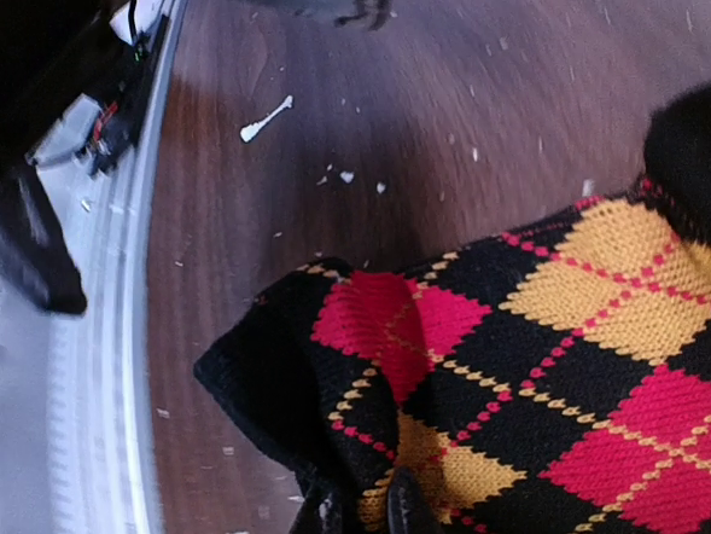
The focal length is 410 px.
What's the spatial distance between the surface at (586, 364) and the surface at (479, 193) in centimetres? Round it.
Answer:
roughly 6 cm
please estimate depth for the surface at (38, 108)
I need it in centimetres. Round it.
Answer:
Estimated at 9 cm.
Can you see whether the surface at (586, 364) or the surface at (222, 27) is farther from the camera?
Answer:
The surface at (222, 27), I'd say.
